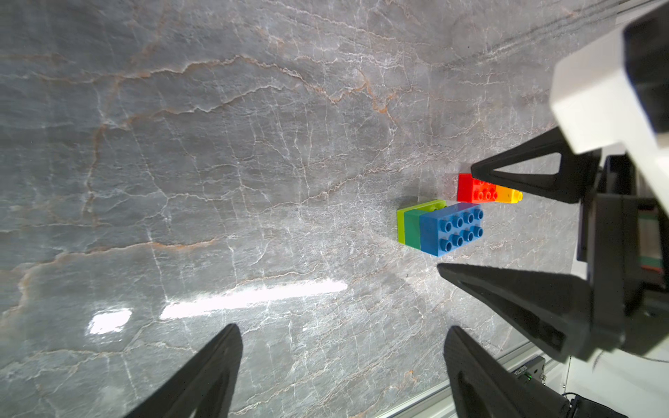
How far are the gripper fingertips from the blue brick? Tell me briefly. 142 mm.
